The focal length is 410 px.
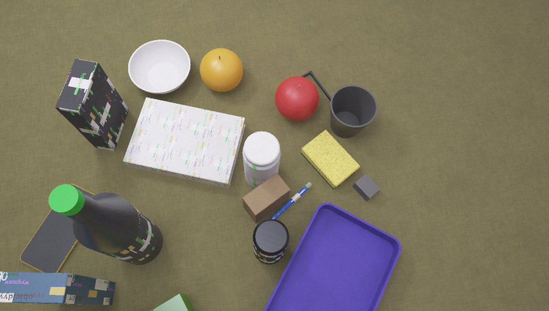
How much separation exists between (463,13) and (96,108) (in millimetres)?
785

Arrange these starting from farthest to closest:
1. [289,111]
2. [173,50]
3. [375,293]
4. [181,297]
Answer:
[173,50] → [289,111] → [375,293] → [181,297]

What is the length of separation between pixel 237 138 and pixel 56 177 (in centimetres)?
33.7

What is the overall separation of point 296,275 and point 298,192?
14.6 cm

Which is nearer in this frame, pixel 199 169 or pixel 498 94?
pixel 199 169

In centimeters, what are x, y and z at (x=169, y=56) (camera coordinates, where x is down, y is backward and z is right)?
(-20.0, -82.8, -21.1)

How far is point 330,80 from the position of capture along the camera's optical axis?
83.7 cm

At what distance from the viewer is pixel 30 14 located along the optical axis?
0.866m

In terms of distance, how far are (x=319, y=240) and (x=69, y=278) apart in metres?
0.393

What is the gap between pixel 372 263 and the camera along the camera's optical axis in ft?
2.325

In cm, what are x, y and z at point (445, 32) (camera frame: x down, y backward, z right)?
(-26.8, -89.0, 37.0)

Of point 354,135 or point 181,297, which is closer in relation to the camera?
point 181,297

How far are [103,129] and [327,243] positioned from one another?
435mm

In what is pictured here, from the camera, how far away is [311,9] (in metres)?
0.898

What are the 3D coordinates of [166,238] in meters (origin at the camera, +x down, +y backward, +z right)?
(0.144, -0.714, -0.188)

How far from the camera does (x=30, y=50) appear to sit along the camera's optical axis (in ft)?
2.740

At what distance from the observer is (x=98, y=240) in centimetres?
50.7

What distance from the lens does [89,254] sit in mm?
699

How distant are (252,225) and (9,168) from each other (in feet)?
1.493

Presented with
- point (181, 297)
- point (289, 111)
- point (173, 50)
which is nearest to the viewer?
point (181, 297)

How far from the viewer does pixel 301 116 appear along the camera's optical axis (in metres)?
0.755

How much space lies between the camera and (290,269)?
70.0cm

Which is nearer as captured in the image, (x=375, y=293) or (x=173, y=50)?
(x=375, y=293)
